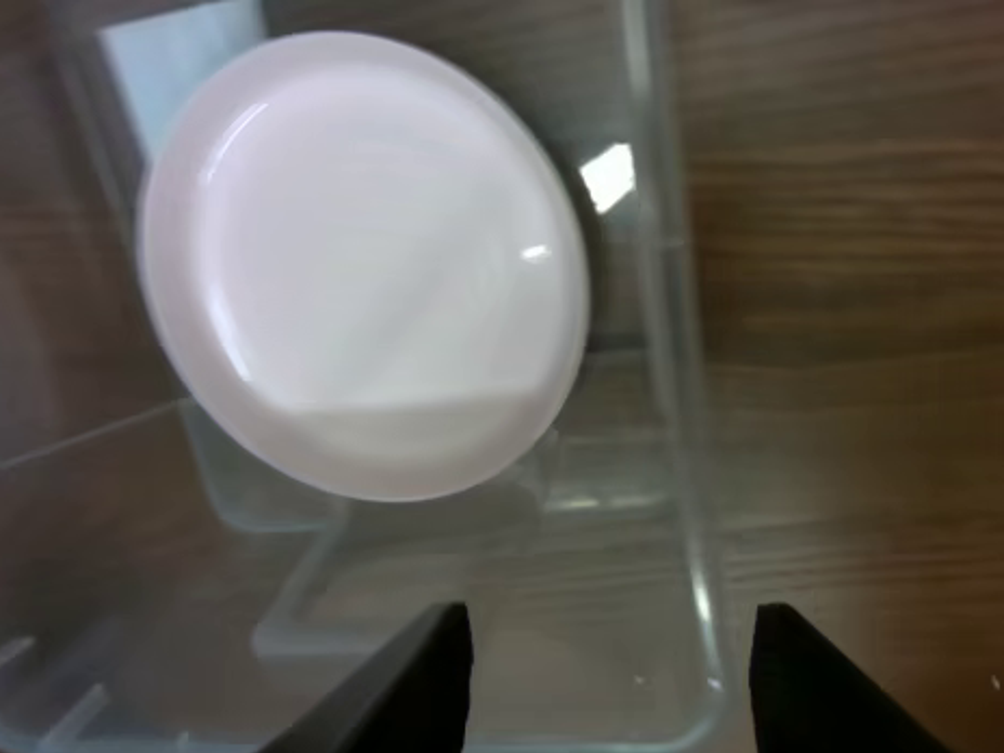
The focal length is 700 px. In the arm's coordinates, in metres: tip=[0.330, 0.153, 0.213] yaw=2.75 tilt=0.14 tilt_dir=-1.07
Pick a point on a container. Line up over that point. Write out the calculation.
Container: pixel (159, 591)
Spot straight below the gripper: (656, 296)
Offset right in the picture ≈ -0.281 m
Offset up in the picture ≈ -0.184 m
Picture right, in the arm's axes = (cos(yaw), sin(yaw)) = (cos(2.75), sin(2.75)) = (-0.924, 0.382)
Picture up, in the arm's axes = (-sin(yaw), cos(yaw)) = (-0.382, -0.924)
Move = offset right * picture right + offset up * picture up = -0.281 * (-0.924, 0.382) + (-0.184) * (-0.382, -0.924) = (0.330, 0.063) m
Target = tip + move = (0.330, 0.153) + (0.330, 0.063) = (0.660, 0.216) m
Length of the move = sqrt(0.330^2 + 0.063^2) = 0.336 m
Lined up before moving (within 0.02 m)? 0.336 >= 0.02, so no
